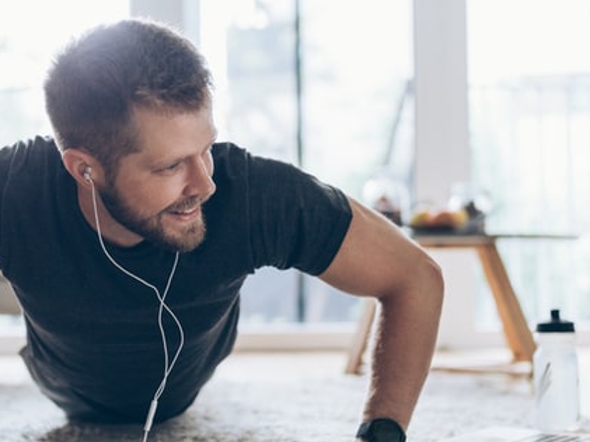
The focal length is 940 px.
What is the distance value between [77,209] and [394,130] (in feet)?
8.35

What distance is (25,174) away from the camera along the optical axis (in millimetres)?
1192

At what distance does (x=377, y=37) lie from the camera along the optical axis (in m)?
3.64

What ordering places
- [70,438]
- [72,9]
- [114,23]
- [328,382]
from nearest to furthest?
[114,23] → [70,438] → [328,382] → [72,9]

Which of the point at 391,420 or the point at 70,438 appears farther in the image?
the point at 70,438

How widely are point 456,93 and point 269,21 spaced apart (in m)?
0.74

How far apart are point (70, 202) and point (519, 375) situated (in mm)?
1488

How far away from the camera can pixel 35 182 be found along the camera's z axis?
3.90 feet

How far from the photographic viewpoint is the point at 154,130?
1086 millimetres

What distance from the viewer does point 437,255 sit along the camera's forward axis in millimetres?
3419

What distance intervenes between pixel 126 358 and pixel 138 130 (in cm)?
38

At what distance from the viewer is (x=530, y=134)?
371cm

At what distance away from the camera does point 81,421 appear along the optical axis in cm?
159

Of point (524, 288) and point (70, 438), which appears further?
point (524, 288)

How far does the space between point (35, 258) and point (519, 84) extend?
2.85m

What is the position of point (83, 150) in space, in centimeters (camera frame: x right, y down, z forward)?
(-26, -9, 113)

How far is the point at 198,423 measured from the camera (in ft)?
5.26

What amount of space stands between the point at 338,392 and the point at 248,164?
1.01 meters

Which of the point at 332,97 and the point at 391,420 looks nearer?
the point at 391,420

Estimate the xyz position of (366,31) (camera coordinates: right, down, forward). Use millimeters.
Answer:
(266, -718, 3637)

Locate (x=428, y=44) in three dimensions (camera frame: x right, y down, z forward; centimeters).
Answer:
(48, -65, 353)

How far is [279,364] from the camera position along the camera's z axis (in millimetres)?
2898

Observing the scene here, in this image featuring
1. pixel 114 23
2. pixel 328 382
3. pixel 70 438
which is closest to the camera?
pixel 114 23
